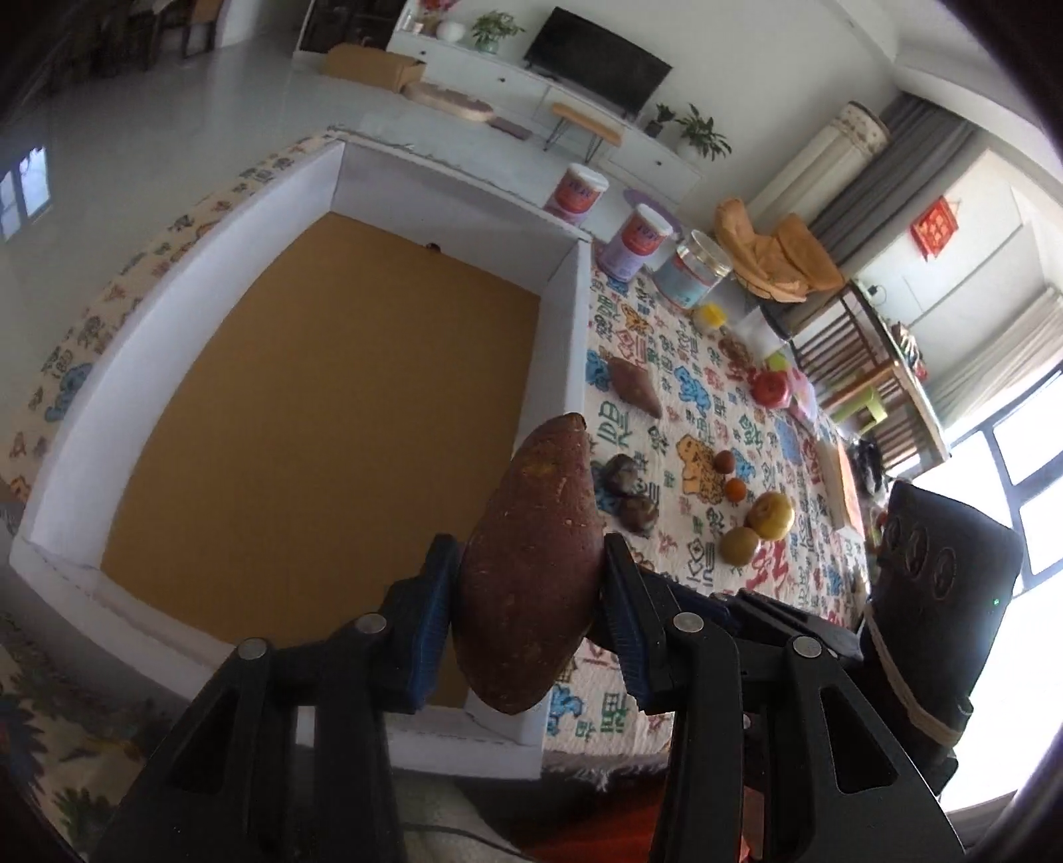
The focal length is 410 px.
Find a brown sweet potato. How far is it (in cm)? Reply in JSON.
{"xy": [529, 576], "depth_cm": 9.7}
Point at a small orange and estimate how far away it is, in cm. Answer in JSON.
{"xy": [732, 490], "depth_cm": 47.1}
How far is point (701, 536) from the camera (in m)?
0.429
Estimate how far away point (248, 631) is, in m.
0.200
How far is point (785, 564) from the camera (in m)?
0.484
